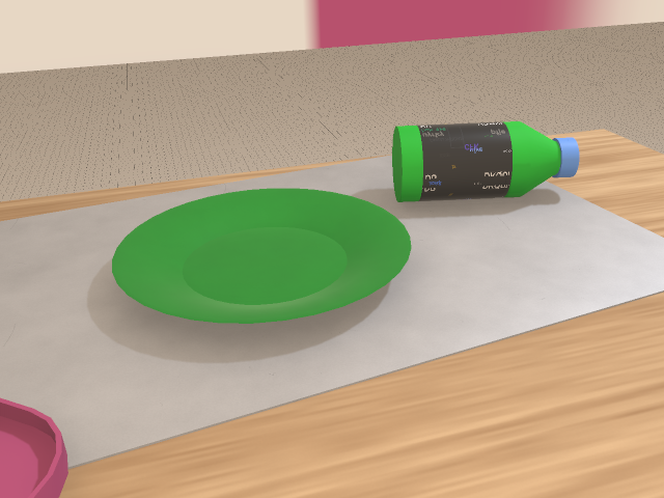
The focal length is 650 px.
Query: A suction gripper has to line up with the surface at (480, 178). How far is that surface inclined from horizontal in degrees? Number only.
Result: 83
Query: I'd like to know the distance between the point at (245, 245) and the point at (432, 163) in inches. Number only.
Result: 5.7
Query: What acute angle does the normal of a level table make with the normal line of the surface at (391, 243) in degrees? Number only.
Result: 18
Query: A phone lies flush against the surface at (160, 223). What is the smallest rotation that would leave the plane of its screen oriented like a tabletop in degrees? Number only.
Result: 18
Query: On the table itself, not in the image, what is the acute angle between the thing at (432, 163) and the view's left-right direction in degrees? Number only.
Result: 2
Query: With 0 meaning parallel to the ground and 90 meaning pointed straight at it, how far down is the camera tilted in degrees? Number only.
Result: 27
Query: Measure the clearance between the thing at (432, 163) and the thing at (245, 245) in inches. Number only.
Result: 1.2
